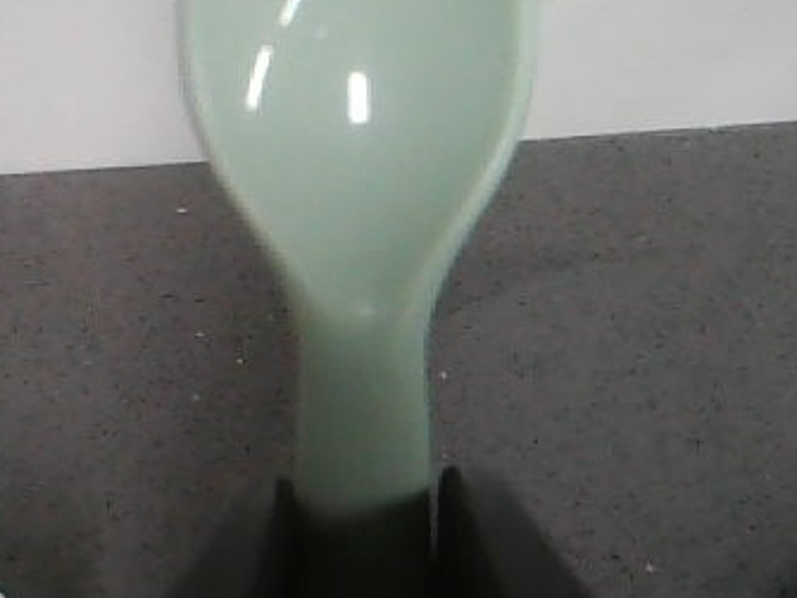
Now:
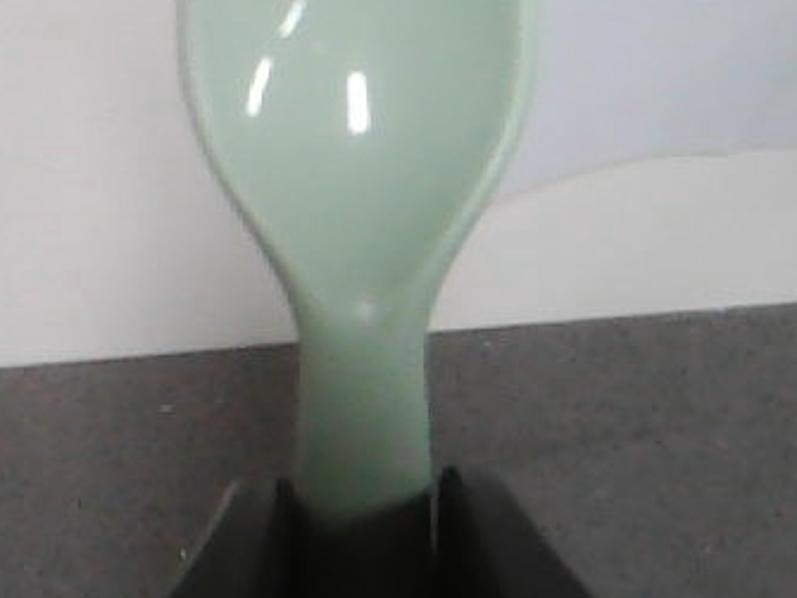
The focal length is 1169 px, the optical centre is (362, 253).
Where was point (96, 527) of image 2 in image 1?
[118, 310]
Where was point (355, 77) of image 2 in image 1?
moved
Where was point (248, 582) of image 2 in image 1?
on the gripper
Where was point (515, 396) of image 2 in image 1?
[513, 202]
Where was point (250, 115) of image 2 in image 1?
moved
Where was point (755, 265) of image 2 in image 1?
[748, 82]
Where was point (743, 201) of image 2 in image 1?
[737, 14]
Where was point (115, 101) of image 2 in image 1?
out of view
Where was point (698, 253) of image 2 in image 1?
[693, 68]
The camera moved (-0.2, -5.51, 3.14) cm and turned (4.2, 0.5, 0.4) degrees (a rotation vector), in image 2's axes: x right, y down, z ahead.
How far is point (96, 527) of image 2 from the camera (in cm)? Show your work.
Same point in image 1: (118, 310)
Lens distortion: small
With the camera's turn undone = (118, 310) rotated by (-4.2, -0.5, -0.4) degrees = (106, 398)
Parallax in y = 398 - 527 = -129 px
Pixels from centre = 398 - 253 = 145 px
Depth = (focal length * move down - pixels from centre * move ahead) / parallax = (1169 * (-5.51) - 145 * 3.14) / (-129) = (-6441.19 - 455.3) / (-129) = -6896.49 / (-129) = 53.5 cm
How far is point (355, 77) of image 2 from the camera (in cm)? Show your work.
Same point in image 1: it moved, so can't triangulate
Depth: about 11.9 cm
